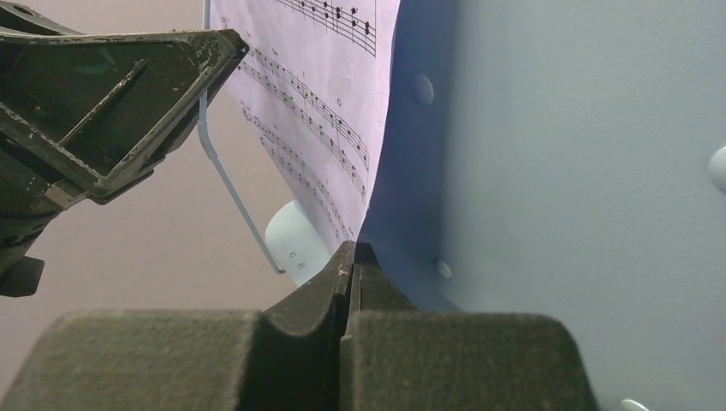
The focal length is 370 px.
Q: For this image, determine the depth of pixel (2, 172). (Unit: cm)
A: roughly 16.0 centimetres
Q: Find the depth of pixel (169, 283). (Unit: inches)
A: roughly 23.8 inches
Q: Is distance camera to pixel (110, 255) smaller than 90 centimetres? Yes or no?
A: yes
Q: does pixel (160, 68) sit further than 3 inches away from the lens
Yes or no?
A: yes
